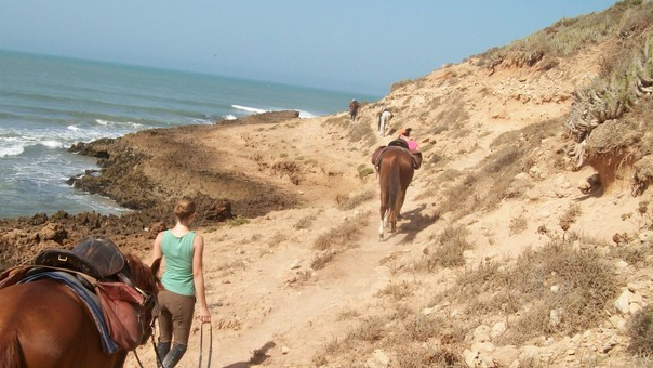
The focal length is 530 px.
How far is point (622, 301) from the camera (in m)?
4.43
